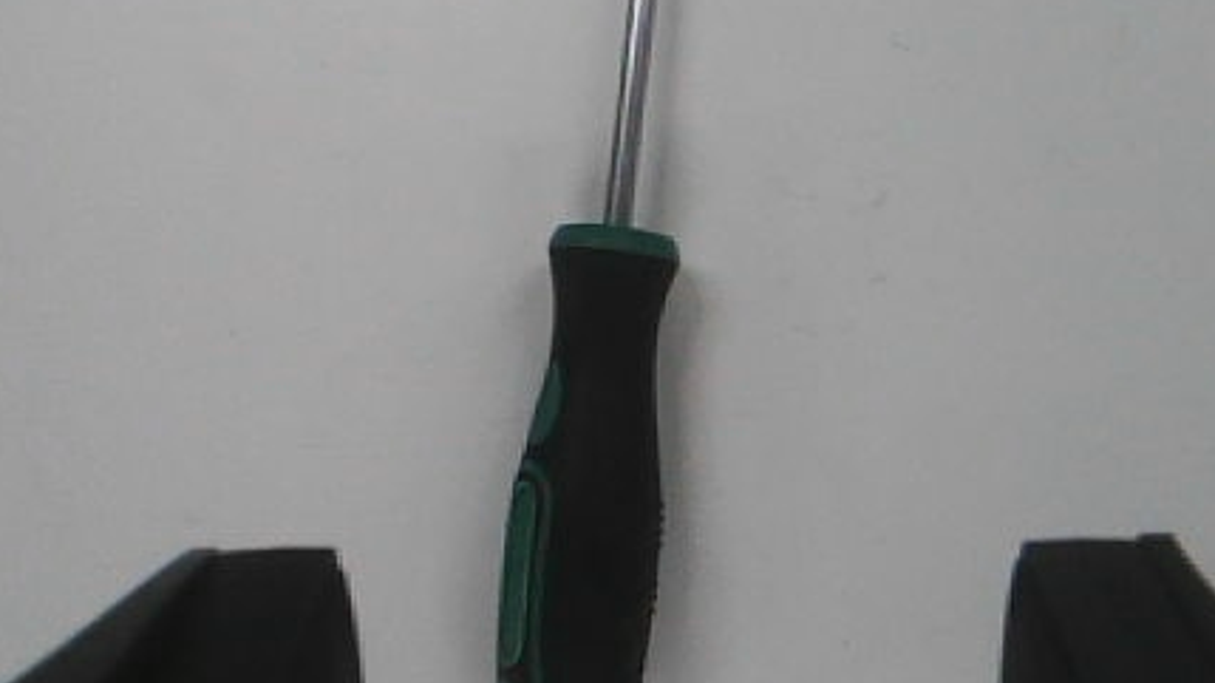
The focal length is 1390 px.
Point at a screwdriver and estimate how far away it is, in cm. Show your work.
Position in the image: (582, 531)
Opposite edges: (551, 263), (672, 274)
Apparent span = √((672 − 551)² + (274 − 263)²) = 121 px
True span ≈ 2.5 cm
Depth = focal length × true span / apparent span = 1390 × 2.5 / 121 = 28.7 cm
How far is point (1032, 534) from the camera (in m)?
0.28
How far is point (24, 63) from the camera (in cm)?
32.2
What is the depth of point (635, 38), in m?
0.30
